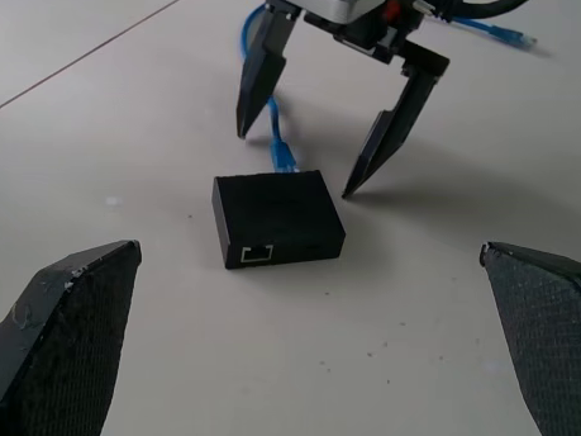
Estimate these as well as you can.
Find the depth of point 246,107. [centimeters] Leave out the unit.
28.1
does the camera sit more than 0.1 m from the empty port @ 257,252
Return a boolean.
True
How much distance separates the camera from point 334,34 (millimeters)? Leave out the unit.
239
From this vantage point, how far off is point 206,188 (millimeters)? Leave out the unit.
266
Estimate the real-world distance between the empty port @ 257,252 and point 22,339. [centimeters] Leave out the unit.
17.0
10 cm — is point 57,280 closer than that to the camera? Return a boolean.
True
